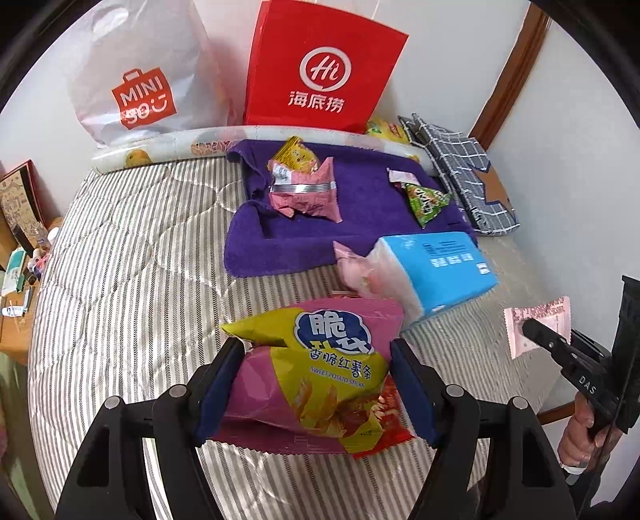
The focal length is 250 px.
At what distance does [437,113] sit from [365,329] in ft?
2.307

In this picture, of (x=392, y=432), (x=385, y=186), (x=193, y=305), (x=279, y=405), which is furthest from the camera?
(x=385, y=186)

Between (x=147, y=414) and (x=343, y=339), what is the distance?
8.7 centimetres

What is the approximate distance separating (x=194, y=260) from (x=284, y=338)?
17.5 cm

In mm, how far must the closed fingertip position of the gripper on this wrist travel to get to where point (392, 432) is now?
114

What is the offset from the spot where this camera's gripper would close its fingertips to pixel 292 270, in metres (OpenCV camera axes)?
(-0.024, -0.042, 0.112)

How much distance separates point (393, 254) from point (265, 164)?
0.769 ft

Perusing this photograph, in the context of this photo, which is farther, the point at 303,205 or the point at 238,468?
the point at 303,205

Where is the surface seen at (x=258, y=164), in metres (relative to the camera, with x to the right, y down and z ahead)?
(-0.085, -0.167, 0.327)

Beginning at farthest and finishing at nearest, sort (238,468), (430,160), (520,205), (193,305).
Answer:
1. (520,205)
2. (430,160)
3. (193,305)
4. (238,468)

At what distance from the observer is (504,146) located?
51.2 centimetres

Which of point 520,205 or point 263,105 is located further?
point 520,205

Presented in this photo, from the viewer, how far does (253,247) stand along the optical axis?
0.706 feet

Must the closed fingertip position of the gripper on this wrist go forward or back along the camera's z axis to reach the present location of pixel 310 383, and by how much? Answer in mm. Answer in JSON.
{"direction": "back", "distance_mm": 43}

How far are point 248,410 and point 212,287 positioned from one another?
0.162 metres

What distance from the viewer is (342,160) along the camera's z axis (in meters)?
0.379

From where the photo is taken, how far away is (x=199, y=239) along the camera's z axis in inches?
9.63

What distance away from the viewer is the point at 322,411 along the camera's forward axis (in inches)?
3.36

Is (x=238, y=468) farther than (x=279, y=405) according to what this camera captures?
Yes

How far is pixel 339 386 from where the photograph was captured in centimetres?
9.0

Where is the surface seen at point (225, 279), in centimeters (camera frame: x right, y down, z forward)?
(-8.8, 0.1, 22.8)

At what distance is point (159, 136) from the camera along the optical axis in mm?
264

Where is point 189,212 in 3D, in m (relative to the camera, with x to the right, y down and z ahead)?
(-0.153, -0.080, 0.260)

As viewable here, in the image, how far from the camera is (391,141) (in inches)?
16.22

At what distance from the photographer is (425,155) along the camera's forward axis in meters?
0.441

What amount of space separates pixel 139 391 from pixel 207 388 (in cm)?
14.2

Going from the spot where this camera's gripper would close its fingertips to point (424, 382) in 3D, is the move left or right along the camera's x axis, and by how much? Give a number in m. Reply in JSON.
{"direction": "right", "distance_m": 0.039}
